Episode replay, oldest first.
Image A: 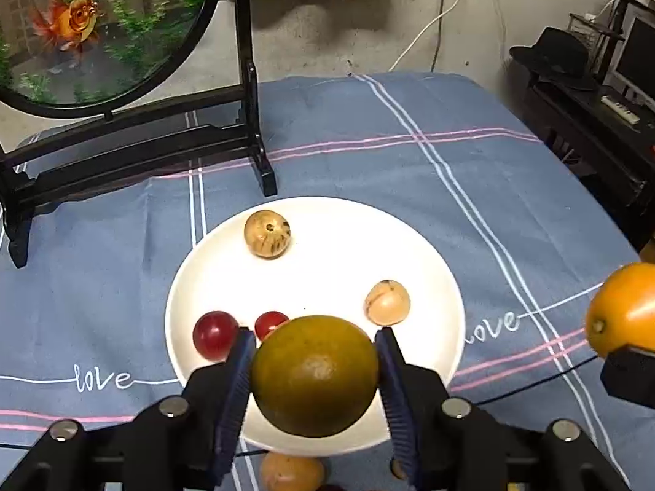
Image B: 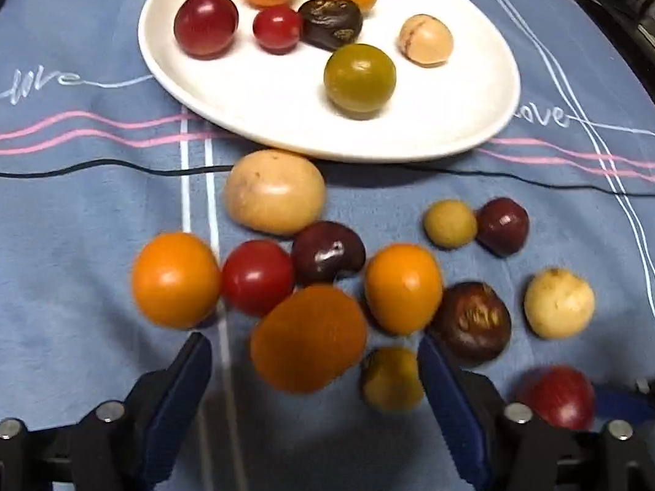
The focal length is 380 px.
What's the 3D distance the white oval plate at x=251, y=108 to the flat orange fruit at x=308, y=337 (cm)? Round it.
13 centimetres
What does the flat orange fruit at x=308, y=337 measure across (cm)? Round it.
4 centimetres
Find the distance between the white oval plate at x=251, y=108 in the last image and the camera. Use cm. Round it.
20 centimetres
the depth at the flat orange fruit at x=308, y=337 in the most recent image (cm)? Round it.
12 centimetres
